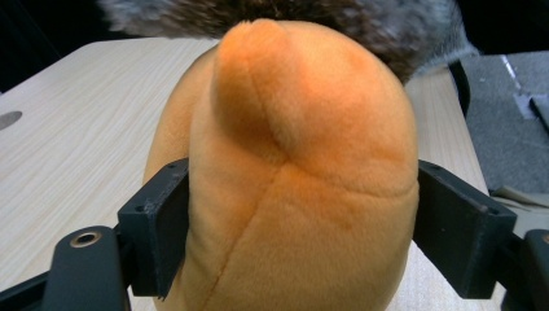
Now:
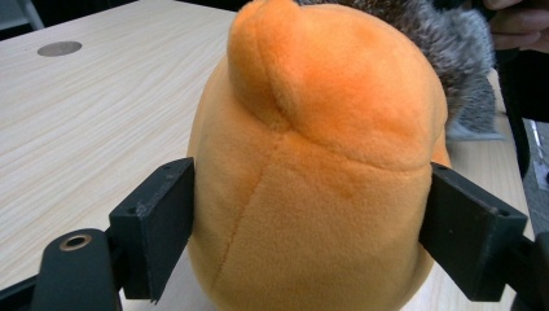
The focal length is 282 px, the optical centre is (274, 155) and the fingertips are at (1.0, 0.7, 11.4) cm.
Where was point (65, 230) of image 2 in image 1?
out of view
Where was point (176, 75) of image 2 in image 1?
[119, 118]
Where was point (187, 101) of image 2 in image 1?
[131, 143]
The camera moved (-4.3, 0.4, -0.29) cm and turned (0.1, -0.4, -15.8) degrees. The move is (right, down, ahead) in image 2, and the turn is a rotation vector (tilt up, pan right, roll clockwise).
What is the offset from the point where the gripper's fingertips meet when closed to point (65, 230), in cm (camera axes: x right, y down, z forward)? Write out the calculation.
Match in image 1: out of view, so can't triangulate
Depth by eye ≈ 17.2 cm
Right of the camera ≈ -12.9 cm
Down from the camera ≈ 4.6 cm
From the fingertips = (right, down, depth) - fingertips = (-12.9, 4.6, 17.2) - (1.0, 0.7, 11.4) = (-13.9, 3.9, 5.8) cm
Between the fingers? no
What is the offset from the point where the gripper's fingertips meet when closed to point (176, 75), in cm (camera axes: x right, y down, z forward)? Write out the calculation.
Match in image 1: (119, 118)
Lens distortion: small
Corrected for the turn = (119, 118) rotated by (-0.1, 0.4, 15.8) degrees = (137, 78)
Disparity in x = 137 - 176 = -39 px
Pixels from centre = 137 - 274 = -137 px
Depth = (focal length · move right - pixels from centre · move ahead) / disparity = (282 · (-4.3) - (-137) · (-0.29)) / (-39) = (-1212.6 - 39.73) / (-39) = -1252.33 / (-39) = 32.1 cm
Right of the camera = (x - centre x) · depth / focal length = (176 - 274) · 32.1 / 282 = -11.2 cm
Down from the camera = (y - centre y) · depth / focal length = (75 - 155) · 32.1 / 282 = -9.1 cm
From the fingertips = (right, down, depth) - fingertips = (-11.2, -9.1, 32.1) - (1.0, 0.7, 11.4) = (-12.2, -9.8, 20.7) cm
Between the fingers? no
